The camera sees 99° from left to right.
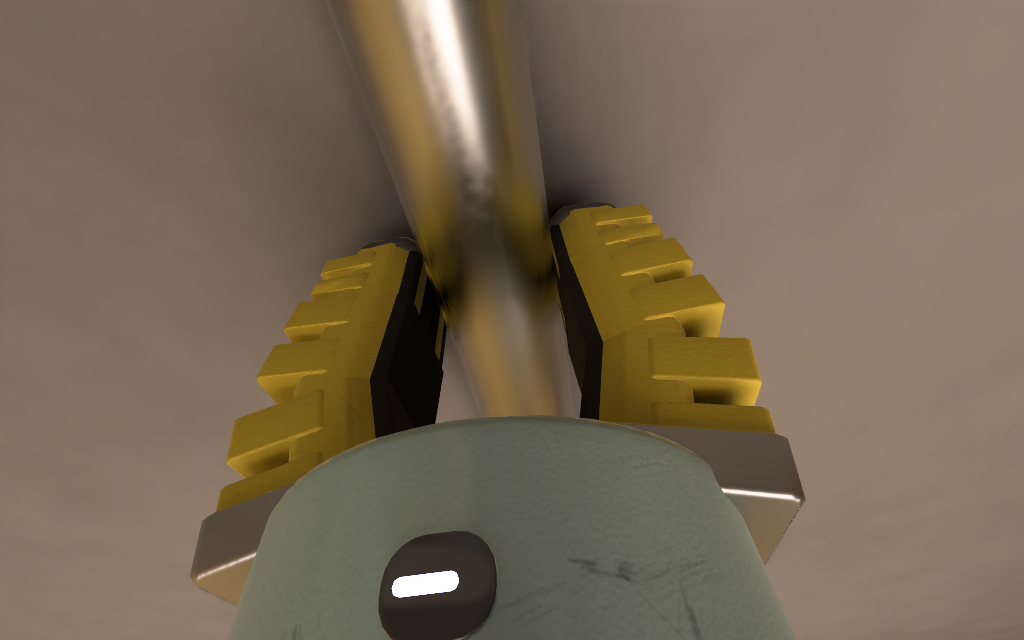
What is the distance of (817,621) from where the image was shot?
19.05 inches

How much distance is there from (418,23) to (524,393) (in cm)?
9.8

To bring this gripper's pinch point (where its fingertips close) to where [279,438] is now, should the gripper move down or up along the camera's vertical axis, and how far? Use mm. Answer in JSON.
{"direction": "down", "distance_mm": 26}

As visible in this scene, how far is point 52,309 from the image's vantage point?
5.82 inches

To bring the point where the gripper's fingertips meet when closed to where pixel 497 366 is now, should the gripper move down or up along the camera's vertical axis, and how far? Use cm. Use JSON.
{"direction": "down", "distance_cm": 2.1}

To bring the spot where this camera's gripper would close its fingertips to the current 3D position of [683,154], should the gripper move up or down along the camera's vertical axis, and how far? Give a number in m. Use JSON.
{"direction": "up", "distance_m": 0.040}

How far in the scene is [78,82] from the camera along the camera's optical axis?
0.104 m

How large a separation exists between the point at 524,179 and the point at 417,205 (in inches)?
0.95

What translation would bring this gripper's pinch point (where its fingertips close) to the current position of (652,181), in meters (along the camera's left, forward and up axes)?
(-0.046, 0.011, 0.034)

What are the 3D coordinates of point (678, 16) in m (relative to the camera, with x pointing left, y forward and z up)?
(-0.039, 0.102, 0.071)

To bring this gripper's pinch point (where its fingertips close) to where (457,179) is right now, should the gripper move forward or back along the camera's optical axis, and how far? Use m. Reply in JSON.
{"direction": "back", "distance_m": 0.029}

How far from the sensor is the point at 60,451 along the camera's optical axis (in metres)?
0.201

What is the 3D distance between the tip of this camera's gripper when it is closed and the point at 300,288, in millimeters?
73

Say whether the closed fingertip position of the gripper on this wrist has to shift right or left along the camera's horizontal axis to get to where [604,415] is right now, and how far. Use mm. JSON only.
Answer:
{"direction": "right", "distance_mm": 19}

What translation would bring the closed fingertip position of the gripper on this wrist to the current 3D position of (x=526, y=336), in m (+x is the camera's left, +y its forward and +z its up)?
(-0.009, 0.003, -0.012)

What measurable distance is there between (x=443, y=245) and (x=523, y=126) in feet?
0.102

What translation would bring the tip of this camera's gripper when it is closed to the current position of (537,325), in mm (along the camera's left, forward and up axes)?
(-12, 3, -9)

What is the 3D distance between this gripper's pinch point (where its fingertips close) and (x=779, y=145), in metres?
0.091

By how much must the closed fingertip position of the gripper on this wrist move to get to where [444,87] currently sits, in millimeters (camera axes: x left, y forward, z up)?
(7, -40, 34)

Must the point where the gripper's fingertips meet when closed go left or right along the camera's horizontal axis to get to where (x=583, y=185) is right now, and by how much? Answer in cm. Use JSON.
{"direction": "right", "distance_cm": 2.6}
